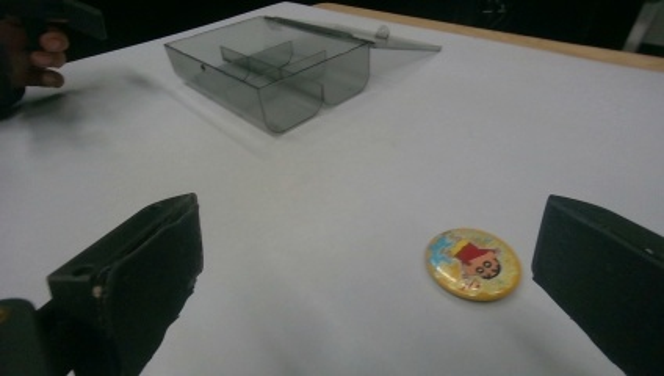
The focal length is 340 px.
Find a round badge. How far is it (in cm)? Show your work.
Pixel: (473, 267)
Edges: (428, 264), (519, 264)
Apparent size = 519 - 428 = 91 px
Actual size: about 4.3 cm
Depth = focal length * actual size / apparent size = 340 * 4.3 / 91 = 16.1 cm
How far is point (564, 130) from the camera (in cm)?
25.6
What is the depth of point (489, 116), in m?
0.279
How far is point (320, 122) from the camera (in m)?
0.295
